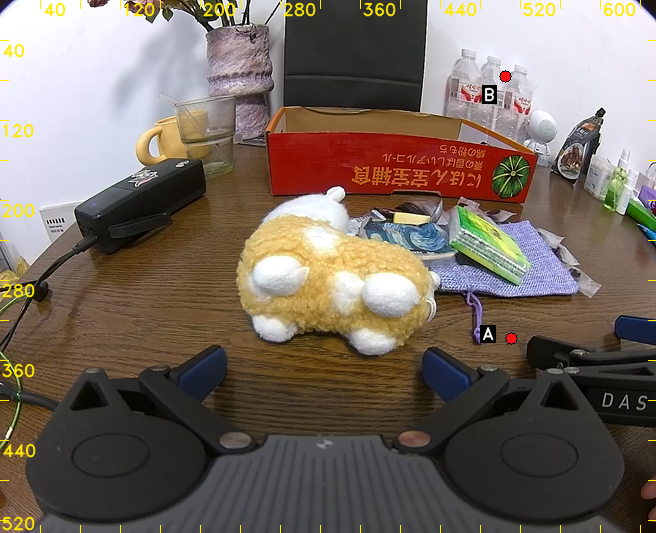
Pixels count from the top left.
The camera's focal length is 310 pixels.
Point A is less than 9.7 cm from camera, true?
no
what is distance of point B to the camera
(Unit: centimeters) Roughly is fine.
50 cm
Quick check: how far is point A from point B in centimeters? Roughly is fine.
66 cm
